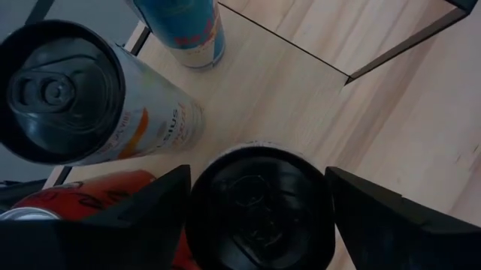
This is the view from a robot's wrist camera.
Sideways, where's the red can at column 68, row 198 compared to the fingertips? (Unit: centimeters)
10.7 centimeters to the left
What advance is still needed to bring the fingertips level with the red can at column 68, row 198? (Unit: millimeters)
17 millimeters
